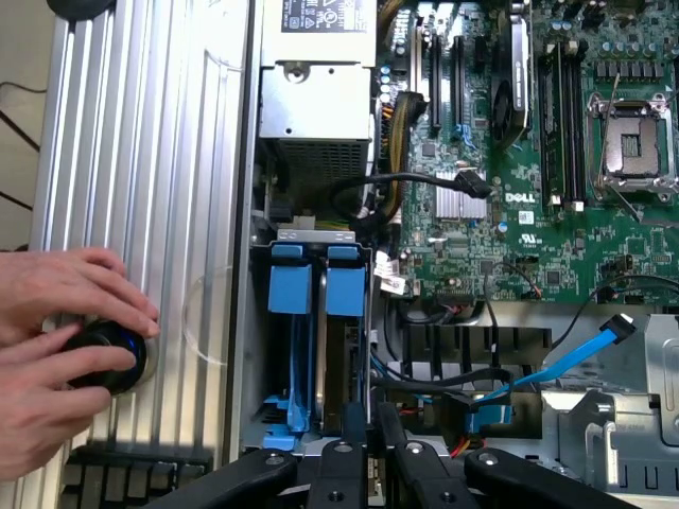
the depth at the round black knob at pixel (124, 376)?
Approximately 35.3 centimetres.
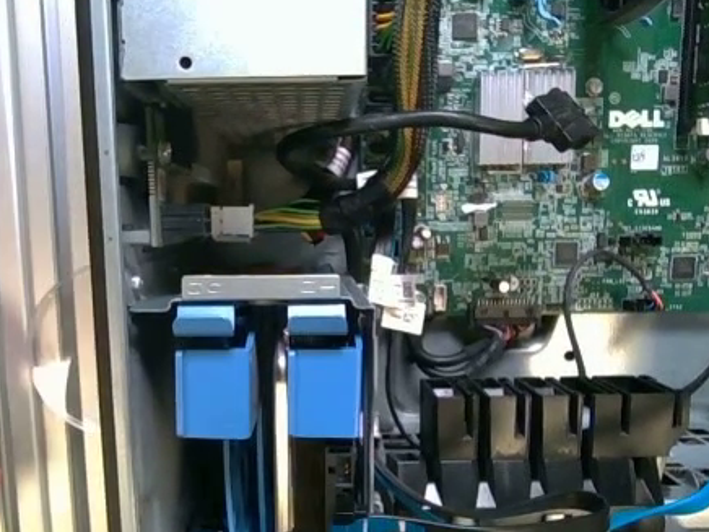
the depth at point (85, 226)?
Approximately 33.0 centimetres.
